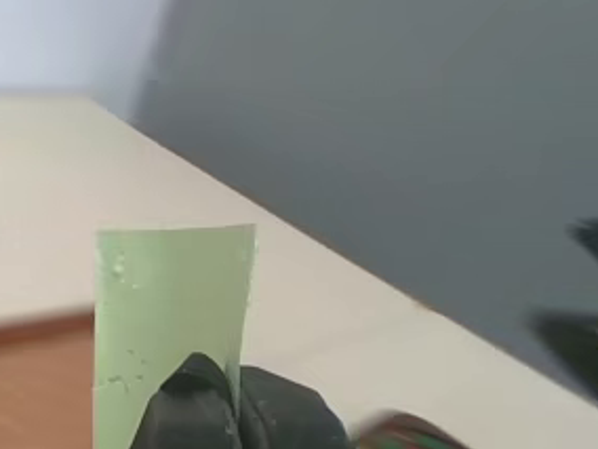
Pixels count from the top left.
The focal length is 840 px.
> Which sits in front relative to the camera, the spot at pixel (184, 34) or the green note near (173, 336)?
The green note near (173, 336)
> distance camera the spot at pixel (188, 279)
About 10.9 cm
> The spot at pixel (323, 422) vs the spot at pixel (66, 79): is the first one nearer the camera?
Yes
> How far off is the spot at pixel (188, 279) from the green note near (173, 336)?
About 0.8 cm
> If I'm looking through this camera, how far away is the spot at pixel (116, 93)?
About 86.2 cm
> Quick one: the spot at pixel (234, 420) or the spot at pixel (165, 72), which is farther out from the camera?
The spot at pixel (165, 72)
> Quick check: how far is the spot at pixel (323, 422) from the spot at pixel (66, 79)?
About 77.3 cm
